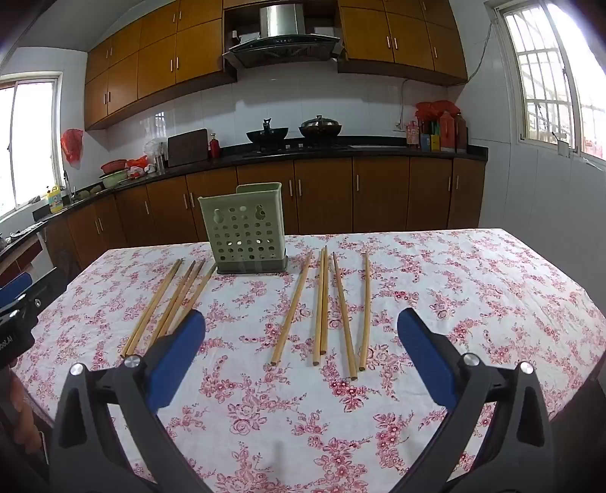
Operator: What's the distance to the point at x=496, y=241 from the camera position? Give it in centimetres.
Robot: around 44.5 cm
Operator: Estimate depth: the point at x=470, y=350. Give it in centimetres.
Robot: around 20.0 cm
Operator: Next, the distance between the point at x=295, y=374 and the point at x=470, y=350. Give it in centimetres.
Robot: around 20.4 cm
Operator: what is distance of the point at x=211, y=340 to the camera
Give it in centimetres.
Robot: around 25.5 cm
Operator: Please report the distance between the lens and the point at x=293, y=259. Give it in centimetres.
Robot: around 43.3 cm
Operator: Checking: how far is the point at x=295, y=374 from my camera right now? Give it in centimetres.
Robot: around 21.2 cm
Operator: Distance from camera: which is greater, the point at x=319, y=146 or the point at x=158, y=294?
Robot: the point at x=319, y=146
